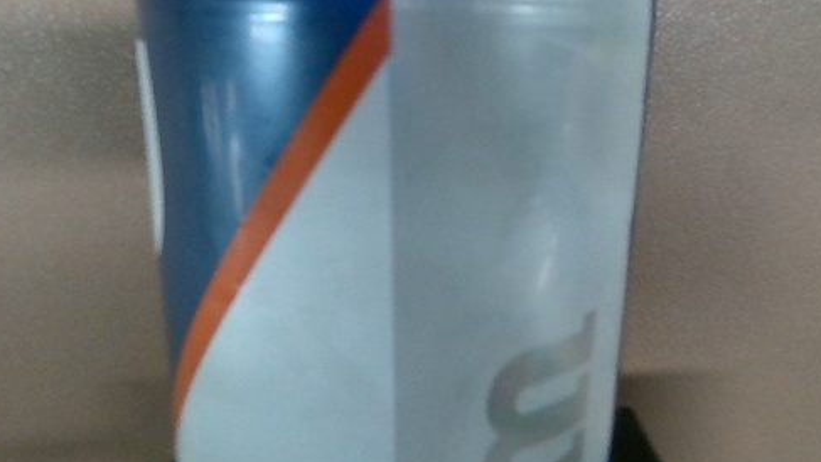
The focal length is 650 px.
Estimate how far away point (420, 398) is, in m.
0.081
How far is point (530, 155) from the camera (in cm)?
8.0
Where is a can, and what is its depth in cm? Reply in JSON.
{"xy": [395, 14], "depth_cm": 6.9}
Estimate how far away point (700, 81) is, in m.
0.138
